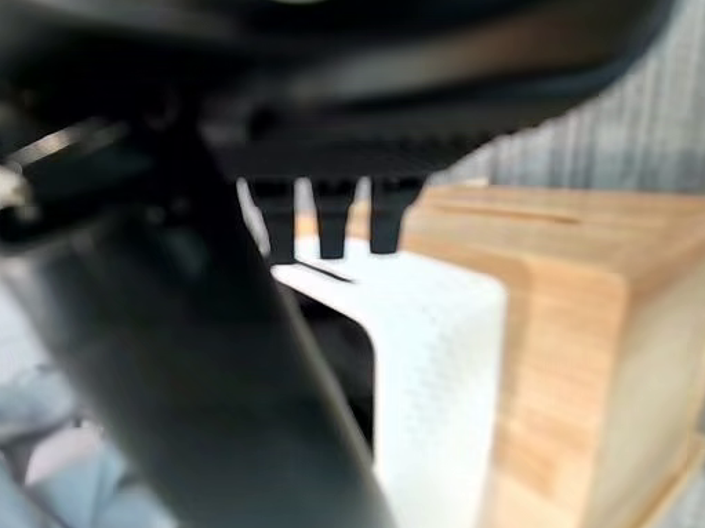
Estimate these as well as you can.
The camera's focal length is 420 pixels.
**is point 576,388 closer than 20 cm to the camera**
no

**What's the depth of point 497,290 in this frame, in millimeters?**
330 mm

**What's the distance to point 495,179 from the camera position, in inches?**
29.4 in

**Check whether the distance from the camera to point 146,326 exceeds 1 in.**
yes

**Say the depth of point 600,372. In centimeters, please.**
29.7 cm

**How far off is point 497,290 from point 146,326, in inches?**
12.0 in

